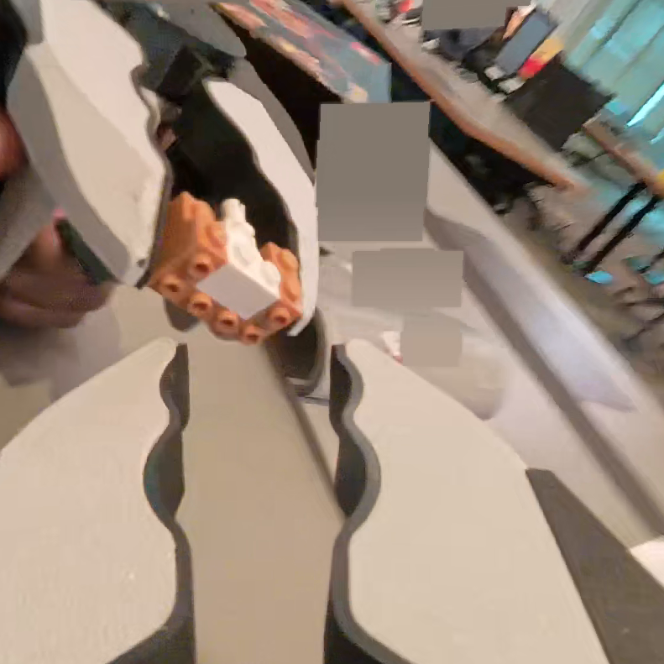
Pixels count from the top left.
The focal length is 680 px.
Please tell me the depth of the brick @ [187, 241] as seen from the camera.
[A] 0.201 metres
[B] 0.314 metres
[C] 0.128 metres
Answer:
[C]
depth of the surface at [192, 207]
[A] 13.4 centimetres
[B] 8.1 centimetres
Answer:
[A]
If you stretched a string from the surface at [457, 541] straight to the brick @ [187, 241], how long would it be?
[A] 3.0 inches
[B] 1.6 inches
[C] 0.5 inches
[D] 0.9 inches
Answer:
[A]
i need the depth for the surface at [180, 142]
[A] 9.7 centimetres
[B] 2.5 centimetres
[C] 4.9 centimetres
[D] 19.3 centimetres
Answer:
[D]
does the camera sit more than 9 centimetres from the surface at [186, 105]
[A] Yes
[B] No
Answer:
[A]
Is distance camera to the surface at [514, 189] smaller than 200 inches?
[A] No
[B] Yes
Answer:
[B]
